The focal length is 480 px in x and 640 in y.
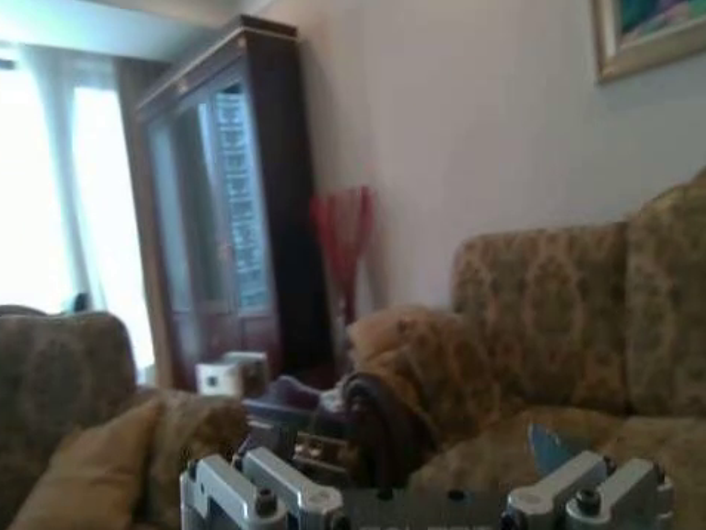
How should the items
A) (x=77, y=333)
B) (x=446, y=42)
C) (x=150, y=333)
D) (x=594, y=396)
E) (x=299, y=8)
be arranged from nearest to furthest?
(x=594, y=396), (x=77, y=333), (x=446, y=42), (x=299, y=8), (x=150, y=333)

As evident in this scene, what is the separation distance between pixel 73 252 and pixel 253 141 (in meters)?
1.85

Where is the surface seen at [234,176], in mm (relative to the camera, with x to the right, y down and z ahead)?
(-755, -422, 3139)

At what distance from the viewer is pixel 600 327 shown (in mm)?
1694

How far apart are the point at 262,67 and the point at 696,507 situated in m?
2.68

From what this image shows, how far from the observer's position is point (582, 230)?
5.899 feet

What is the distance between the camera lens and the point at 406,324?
174.8 centimetres

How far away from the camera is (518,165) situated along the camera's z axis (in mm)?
2202

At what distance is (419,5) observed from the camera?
2.51 m

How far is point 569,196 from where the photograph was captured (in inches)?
80.52

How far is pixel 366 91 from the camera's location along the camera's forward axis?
9.273 ft

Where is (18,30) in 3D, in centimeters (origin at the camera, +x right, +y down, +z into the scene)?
(-218.8, -115.2, 330.1)

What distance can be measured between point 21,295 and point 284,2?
247.6 centimetres

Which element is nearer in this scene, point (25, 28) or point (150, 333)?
point (25, 28)

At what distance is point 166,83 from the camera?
3.57 metres

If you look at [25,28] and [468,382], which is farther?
[25,28]

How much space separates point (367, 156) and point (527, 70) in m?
1.02

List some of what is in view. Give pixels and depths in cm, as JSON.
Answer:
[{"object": "dark wooden cabinet", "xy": [234, 212], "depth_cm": 315.6}, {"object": "patterned sofa", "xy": [677, 342], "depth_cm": 150.4}]
